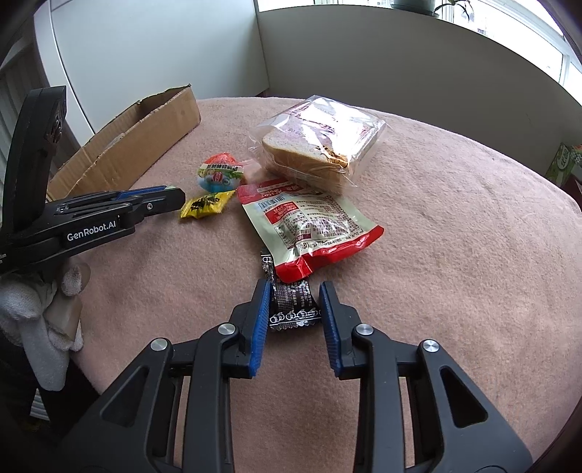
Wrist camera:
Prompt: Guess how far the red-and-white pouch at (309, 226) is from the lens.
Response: around 13.7 cm

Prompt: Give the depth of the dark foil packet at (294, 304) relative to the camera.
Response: around 11.5 cm

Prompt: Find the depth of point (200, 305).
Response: around 12.7 cm

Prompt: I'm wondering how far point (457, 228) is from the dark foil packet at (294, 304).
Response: around 13.7 cm

